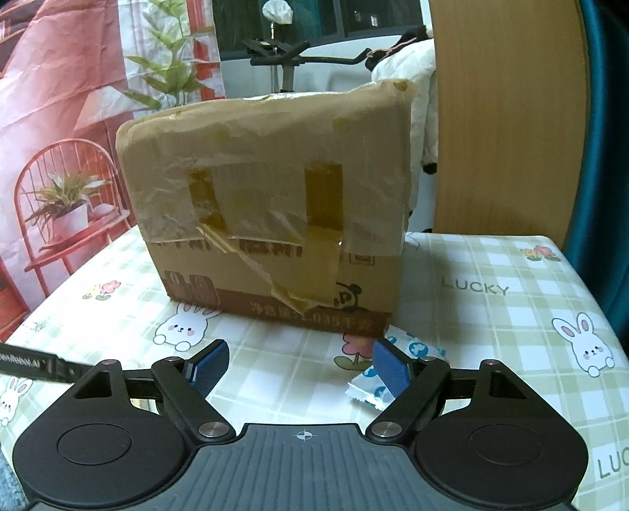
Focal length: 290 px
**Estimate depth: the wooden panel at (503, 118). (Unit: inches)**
Depth: 15.7 in.

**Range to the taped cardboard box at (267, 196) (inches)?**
9.0 in, roughly.

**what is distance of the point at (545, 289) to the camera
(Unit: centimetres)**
Looks like 29.5 cm.

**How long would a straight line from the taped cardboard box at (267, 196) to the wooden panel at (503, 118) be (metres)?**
The distance is about 0.496 m.

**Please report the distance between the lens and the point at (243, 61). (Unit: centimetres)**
I'd estimate 129.7 cm.

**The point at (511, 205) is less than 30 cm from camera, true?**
no

